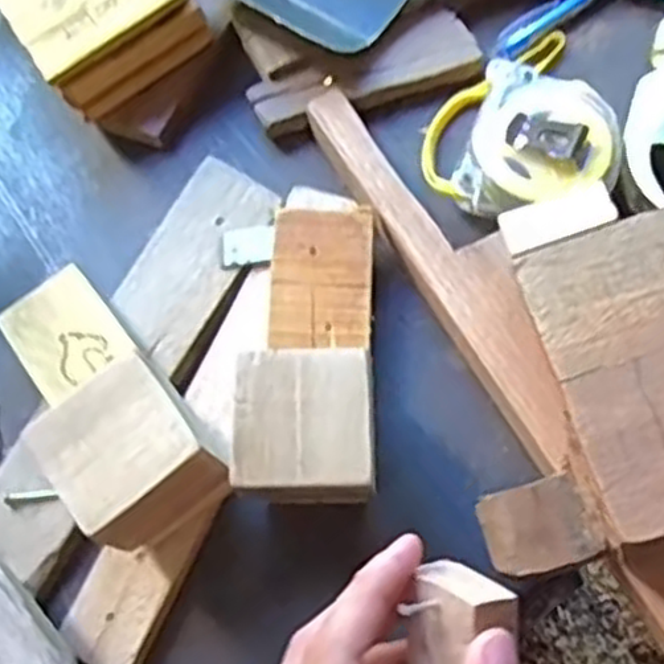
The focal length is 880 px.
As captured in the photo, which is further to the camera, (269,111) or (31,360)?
(269,111)

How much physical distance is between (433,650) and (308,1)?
30.6 cm

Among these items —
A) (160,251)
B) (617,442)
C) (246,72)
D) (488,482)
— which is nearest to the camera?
(617,442)

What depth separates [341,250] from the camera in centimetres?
36.7

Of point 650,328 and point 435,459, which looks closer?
point 650,328

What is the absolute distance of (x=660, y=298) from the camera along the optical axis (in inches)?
11.68

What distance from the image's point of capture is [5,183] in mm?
439

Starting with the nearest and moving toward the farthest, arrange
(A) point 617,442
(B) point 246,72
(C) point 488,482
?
1. (A) point 617,442
2. (C) point 488,482
3. (B) point 246,72

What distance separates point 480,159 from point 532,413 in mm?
116

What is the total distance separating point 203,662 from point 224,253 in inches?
6.64

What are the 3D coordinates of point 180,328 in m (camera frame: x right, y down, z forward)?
(-0.064, -0.001, 0.380)

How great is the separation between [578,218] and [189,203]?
17.9 centimetres

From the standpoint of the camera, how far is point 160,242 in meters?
0.402

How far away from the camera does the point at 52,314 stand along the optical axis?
37.4 centimetres

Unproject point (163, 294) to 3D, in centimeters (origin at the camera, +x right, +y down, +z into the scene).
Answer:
(-7.3, -1.6, 38.9)

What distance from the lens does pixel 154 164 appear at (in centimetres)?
43.3

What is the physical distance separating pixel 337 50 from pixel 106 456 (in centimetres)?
22.2

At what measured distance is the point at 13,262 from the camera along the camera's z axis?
41.9 centimetres

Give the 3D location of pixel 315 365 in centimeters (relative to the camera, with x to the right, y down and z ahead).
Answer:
(-0.6, 1.2, 31.3)

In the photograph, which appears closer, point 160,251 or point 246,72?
point 160,251

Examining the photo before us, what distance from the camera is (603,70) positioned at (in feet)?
1.348

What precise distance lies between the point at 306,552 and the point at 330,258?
0.119m

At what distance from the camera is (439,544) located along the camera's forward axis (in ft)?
1.085
